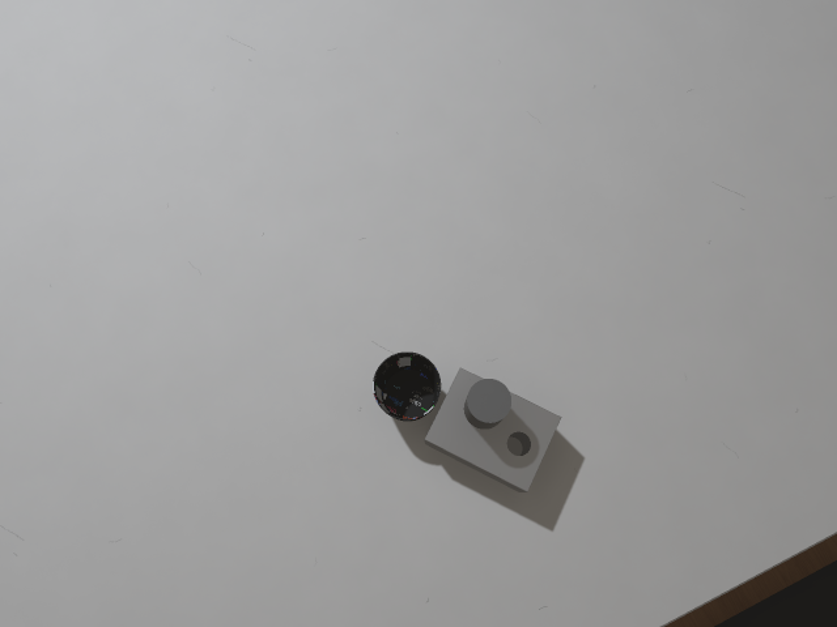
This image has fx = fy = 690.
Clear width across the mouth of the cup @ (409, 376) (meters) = 0.06
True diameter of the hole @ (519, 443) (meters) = 0.02
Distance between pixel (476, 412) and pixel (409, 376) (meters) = 0.13
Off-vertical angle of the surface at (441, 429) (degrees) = 90
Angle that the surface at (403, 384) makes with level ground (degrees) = 0
